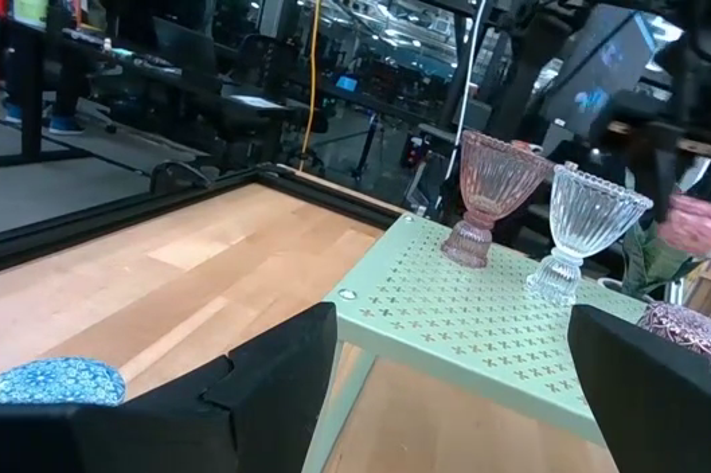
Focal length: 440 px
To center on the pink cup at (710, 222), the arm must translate right.
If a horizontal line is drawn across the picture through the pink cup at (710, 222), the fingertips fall below it.
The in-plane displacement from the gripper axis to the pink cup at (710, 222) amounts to 23cm to the right and 4cm down.
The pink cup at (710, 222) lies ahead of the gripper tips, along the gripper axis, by 24cm.
